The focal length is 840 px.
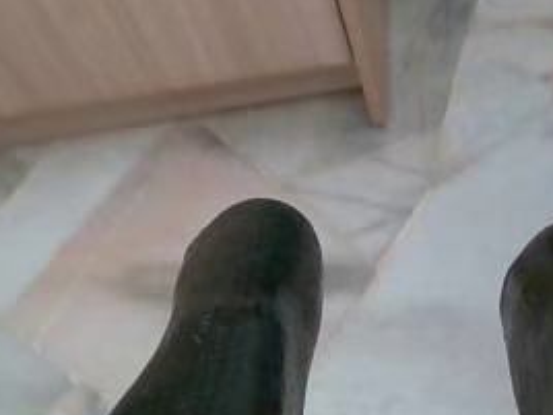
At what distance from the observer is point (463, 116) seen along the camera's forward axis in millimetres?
842

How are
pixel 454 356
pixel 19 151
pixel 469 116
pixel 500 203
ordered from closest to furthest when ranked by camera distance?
pixel 454 356 < pixel 500 203 < pixel 469 116 < pixel 19 151

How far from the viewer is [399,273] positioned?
74.9cm

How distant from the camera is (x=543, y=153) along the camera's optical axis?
785 mm

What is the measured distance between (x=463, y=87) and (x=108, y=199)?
15.53 inches

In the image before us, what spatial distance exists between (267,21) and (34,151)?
36.1cm

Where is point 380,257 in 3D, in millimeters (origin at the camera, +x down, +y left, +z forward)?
(47, -98, 766)

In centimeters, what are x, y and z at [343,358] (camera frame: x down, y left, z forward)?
(13.0, -5.9, 71.2)

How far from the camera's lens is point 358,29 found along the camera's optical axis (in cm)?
76.3

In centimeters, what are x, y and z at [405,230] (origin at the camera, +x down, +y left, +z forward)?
(2.2, -12.3, 77.6)

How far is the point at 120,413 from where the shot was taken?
68 millimetres

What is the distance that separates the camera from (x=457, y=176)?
79.9 centimetres

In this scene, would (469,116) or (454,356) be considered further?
(469,116)

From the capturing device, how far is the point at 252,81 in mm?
835

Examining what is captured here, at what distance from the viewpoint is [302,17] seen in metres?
0.760

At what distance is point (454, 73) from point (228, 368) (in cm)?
85.2

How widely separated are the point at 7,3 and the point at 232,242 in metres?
0.744

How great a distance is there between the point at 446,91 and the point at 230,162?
24.1 cm

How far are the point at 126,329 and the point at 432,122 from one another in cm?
36.5

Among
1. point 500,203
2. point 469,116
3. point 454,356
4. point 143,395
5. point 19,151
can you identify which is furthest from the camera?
point 19,151

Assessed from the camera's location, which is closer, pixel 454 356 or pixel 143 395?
pixel 143 395

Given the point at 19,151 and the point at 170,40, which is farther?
the point at 19,151

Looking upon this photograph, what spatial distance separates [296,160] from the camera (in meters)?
0.869
